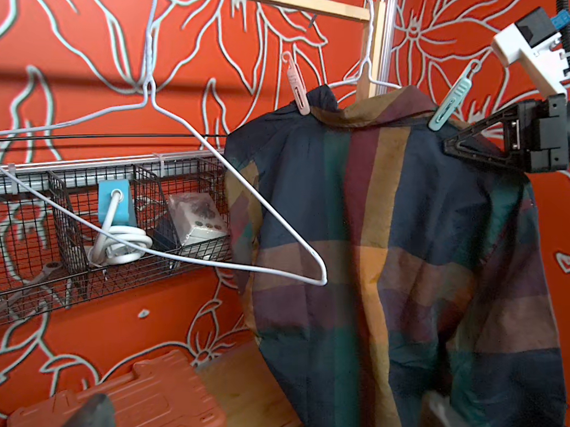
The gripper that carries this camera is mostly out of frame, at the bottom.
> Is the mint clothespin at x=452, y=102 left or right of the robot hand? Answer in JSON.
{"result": "right"}
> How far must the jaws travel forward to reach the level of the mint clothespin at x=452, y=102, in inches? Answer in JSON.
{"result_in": 14.0}
